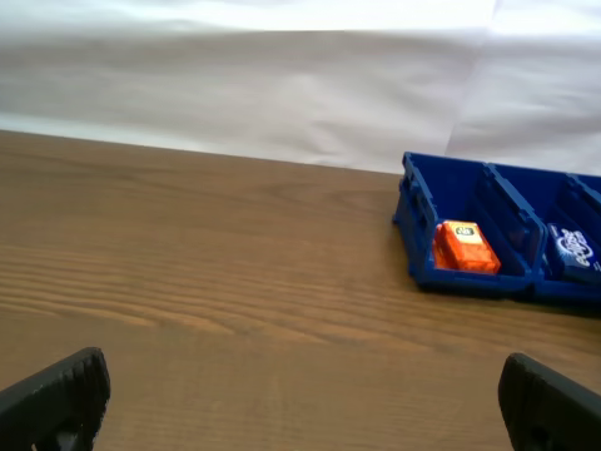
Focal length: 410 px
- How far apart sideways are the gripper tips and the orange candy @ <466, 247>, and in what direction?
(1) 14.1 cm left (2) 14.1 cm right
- (2)
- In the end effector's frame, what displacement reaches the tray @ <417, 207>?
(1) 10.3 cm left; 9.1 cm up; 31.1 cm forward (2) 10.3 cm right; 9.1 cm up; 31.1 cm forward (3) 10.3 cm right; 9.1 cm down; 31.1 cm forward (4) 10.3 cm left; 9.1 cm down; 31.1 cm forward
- (3)
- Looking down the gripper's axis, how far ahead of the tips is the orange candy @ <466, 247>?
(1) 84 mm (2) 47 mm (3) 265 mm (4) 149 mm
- (3)
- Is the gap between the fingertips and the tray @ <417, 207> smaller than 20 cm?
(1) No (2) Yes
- (1)
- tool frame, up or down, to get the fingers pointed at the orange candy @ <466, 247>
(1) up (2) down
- (2)
